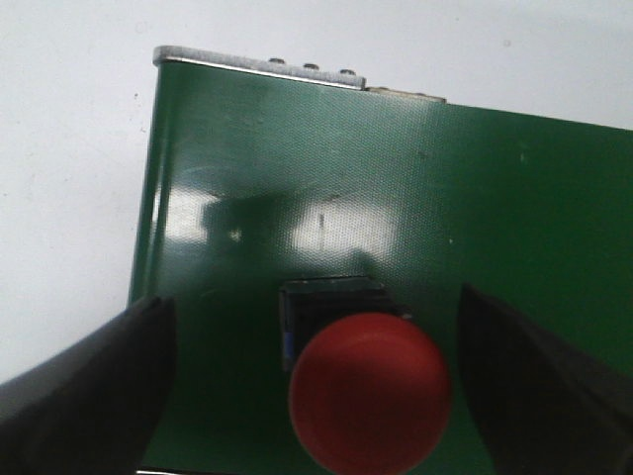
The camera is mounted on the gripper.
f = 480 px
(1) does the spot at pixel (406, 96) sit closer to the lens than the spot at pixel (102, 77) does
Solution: Yes.
